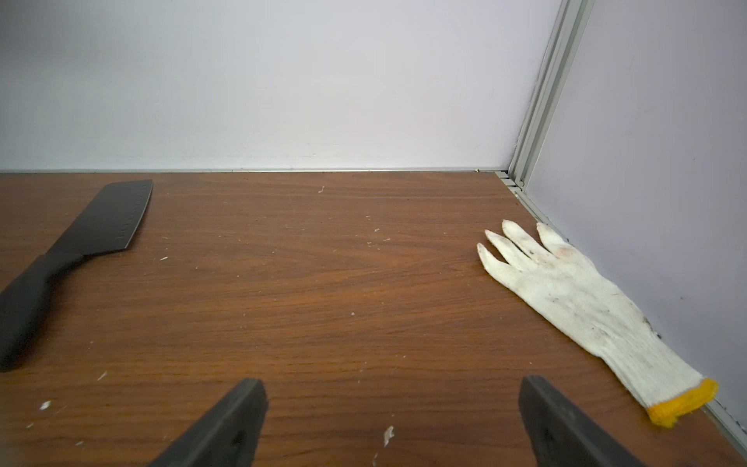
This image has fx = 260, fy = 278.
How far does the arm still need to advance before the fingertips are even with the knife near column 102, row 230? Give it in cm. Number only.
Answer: 21.7
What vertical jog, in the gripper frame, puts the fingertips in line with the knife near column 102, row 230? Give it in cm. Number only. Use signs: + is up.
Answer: -4.9
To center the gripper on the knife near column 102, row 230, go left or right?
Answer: left
